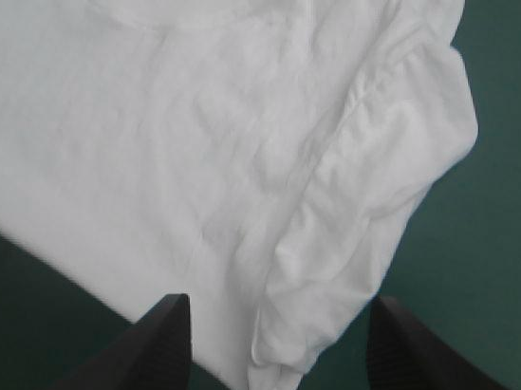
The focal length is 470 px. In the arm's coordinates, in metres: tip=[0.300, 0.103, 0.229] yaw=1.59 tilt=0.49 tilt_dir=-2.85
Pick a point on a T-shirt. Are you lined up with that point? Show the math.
T-shirt: at (235, 154)
Spot straight below the gripper: (308, 294)
Gap right in the image ≈ -0.046 m
Gap up in the image ≈ 0.080 m
Image right, in the arm's axes = (cos(yaw), sin(yaw)) = (cos(1.59), sin(1.59)) = (-0.019, 1.000)
Image up, in the arm's axes = (-sin(yaw), cos(yaw)) = (-1.000, -0.019)
Move = gap right · image right + gap up · image up = -0.046 · (-0.019, 1.000) + 0.080 · (-1.000, -0.019) = (-0.079, -0.048) m
New position = tip + move = (0.300, 0.103) + (-0.079, -0.048) = (0.221, 0.055) m
Distance to move = √((-0.079)² + (-0.048)²) = 0.092 m
Lined up (within 0.02 m)? 0.092 ≥ 0.02, so no
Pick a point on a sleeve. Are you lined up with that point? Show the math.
Sleeve: at (406, 125)
Spot straight below the gripper: (308, 294)
Gap right in the image ≈ 0.051 m
Gap up in the image ≈ 0.091 m
Image right, in the arm's axes = (cos(yaw), sin(yaw)) = (cos(1.59), sin(1.59)) = (-0.019, 1.000)
Image up, in the arm's axes = (-sin(yaw), cos(yaw)) = (-1.000, -0.019)
Move = gap right · image right + gap up · image up = 0.051 · (-0.019, 1.000) + 0.091 · (-1.000, -0.019) = (-0.092, 0.049) m
New position = tip + move = (0.300, 0.103) + (-0.092, 0.049) = (0.208, 0.152) m
Distance to move = √((-0.092)² + 0.049²) = 0.104 m
Lined up (within 0.02 m)? 0.104 ≥ 0.02, so no
